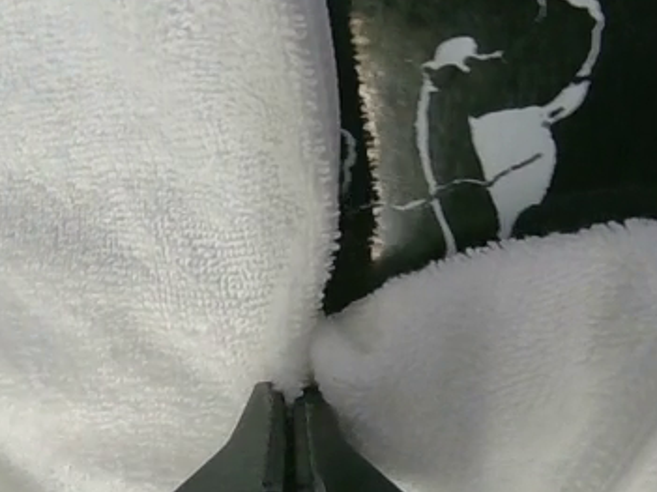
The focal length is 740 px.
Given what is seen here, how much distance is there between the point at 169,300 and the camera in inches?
5.99

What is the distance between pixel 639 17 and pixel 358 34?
4.4 centimetres

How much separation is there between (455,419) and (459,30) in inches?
2.70

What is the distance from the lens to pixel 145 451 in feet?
0.536

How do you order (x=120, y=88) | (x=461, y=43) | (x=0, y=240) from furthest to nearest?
(x=0, y=240) → (x=120, y=88) → (x=461, y=43)

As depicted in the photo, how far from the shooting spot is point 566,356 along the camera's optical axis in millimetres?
127

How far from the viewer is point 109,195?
0.152 metres

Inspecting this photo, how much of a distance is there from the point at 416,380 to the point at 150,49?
80 millimetres

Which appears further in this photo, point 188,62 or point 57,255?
point 57,255

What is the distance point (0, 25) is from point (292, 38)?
0.066 m

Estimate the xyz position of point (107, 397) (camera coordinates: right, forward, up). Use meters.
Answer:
(-0.050, 0.163, -0.035)

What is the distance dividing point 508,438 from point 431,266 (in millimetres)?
35

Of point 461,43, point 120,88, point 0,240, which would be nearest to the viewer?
point 461,43

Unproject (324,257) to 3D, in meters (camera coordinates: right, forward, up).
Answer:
(-0.001, 0.140, -0.002)

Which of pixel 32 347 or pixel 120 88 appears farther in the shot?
pixel 32 347

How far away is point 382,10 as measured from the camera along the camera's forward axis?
126 mm

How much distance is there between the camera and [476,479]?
13.7 cm

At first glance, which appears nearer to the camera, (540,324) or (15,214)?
(540,324)

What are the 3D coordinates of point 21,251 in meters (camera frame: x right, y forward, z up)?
(-0.070, 0.165, -0.001)

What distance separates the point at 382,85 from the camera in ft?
0.429

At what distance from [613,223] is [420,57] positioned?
0.043m

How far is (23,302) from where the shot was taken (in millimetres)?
168

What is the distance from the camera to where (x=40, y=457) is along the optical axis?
176 mm
